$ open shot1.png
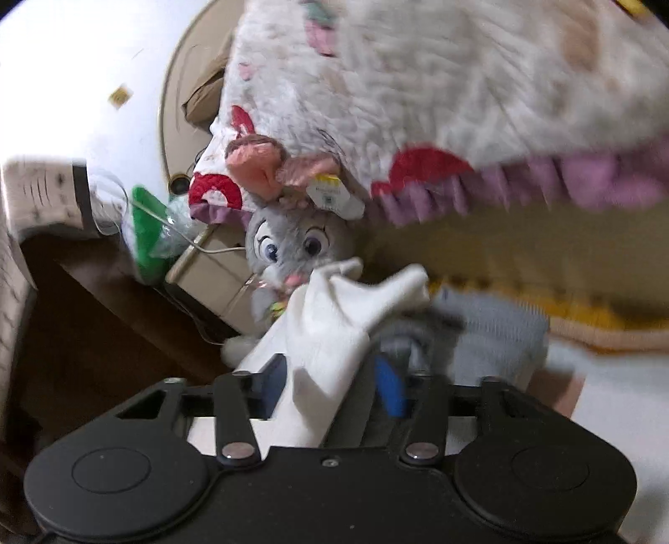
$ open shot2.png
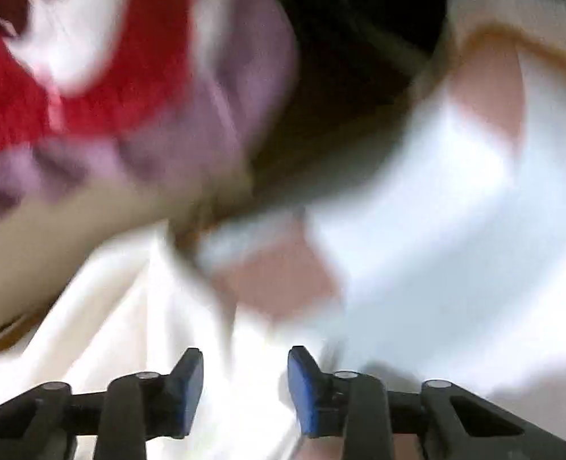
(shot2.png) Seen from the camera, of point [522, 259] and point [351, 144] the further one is point [351, 144].
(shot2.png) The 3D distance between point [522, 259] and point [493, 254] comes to 19 millimetres.
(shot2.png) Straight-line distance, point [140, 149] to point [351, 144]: 175 millimetres.
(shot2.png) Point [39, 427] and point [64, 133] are 177 millimetres apart.
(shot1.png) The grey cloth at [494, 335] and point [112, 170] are 1216 millimetres apart.
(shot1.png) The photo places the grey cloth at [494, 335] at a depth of 209 millimetres.
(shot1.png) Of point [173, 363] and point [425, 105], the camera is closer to point [425, 105].
